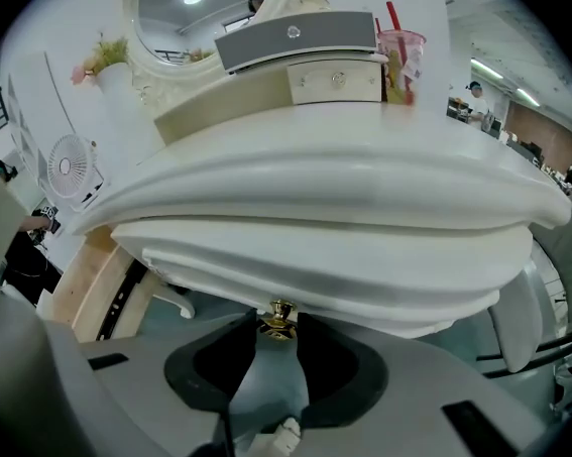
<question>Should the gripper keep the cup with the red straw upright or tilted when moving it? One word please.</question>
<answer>Upright</answer>
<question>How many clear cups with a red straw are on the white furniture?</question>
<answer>There is one clear cup with a red straw.</answer>
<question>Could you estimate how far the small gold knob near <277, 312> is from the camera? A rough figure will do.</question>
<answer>4 inches.</answer>
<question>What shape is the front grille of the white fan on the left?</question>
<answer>The fan's front grille is round.</answer>
